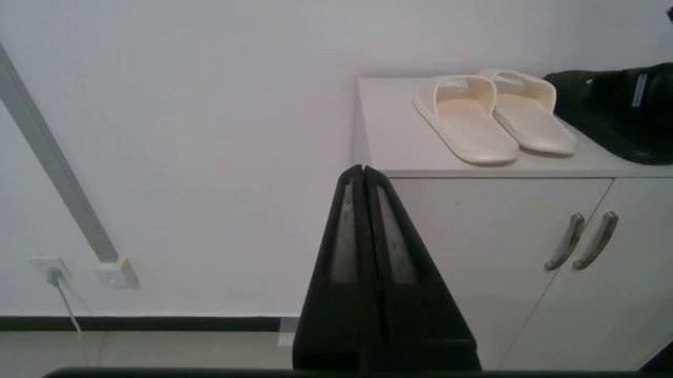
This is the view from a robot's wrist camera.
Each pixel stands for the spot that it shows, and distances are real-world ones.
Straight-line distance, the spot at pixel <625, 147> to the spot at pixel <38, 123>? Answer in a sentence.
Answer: The distance of the spot at pixel <625, 147> from the spot at pixel <38, 123> is about 0.756 m.
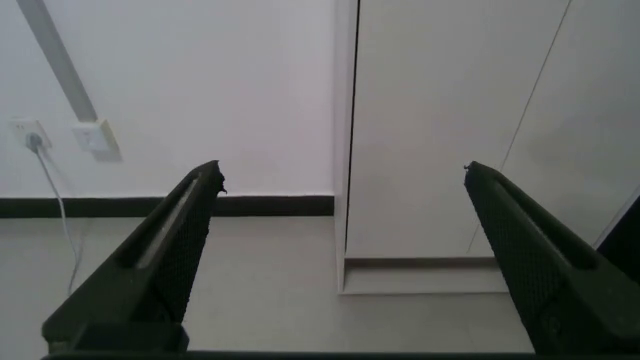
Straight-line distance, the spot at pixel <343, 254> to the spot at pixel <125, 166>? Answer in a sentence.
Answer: The distance of the spot at pixel <343, 254> from the spot at pixel <125, 166> is about 0.518 m.
